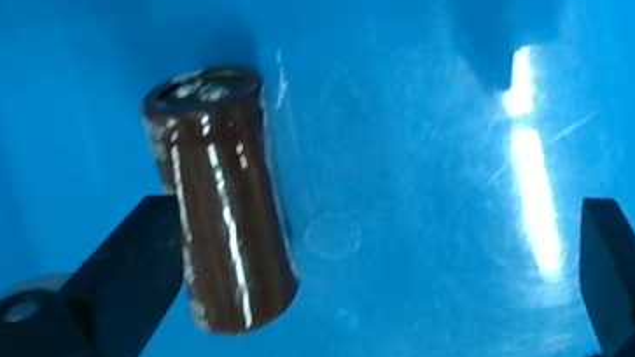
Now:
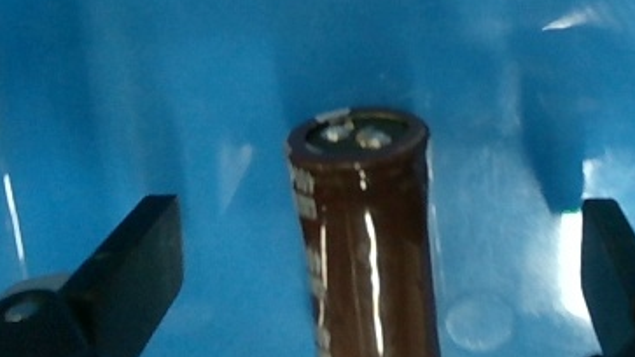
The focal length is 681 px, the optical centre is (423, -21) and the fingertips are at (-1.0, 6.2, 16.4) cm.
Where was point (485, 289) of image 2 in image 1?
[334, 207]
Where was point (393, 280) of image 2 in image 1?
[239, 204]
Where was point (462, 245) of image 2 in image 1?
[311, 171]
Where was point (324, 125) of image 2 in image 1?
[176, 85]
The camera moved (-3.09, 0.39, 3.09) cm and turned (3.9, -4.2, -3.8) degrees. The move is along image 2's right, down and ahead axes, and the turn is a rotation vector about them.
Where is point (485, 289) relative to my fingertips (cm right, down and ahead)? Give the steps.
In image 1: (334, 207)
Lens distortion: small
Corrected for the turn = (334, 207) rotated by (-3.9, 4.2, 3.8) degrees = (366, 253)
Disparity in x = 366 - 485 = -119 px
Pixels from centre = 366 - 423 = -57 px
Depth = (focal length * move right - pixels from centre * move ahead) / disparity = (681 * (-3.09) - (-57) * 3.09) / (-119) = (-2104.29 - (-176.13)) / (-119) = -1928.16 / (-119) = 16.2 cm
Right of the camera = (x - centre x) * depth / focal length = (485 - 423) * 16.2 / 681 = 1.5 cm
Down from the camera = (y - centre y) * depth / focal length = (289 - (-21)) * 16.2 / 681 = 7.4 cm
From the fingertips = (right, down, depth) - fingertips = (1.5, 7.4, 16.2) - (-1.0, 6.2, 16.4) = (2.5, 1.2, -0.2) cm
Between the fingers? maybe
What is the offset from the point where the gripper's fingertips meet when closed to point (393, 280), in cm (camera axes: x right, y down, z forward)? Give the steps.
In image 1: (239, 204)
Lens distortion: small
Corrected for the turn = (239, 204) rotated by (-3.9, 4.2, 3.8) degrees = (272, 241)
Disparity in x = 272 - 393 = -121 px
Pixels from centre = 272 - 423 = -151 px
Depth = (focal length * move right - pixels from centre * move ahead) / disparity = (681 * (-3.09) - (-151) * 3.09) / (-121) = (-2104.29 - (-466.59)) / (-121) = -1637.7 / (-121) = 13.5 cm
Right of the camera = (x - centre x) * depth / focal length = (393 - 423) * 13.5 / 681 = -0.6 cm
Down from the camera = (y - centre y) * depth / focal length = (280 - (-21)) * 13.5 / 681 = 6.0 cm
From the fingertips = (right, down, depth) - fingertips = (-0.6, 6.0, 13.5) - (-1.0, 6.2, 16.4) = (0.4, -0.2, -2.9) cm
Between the fingers? maybe
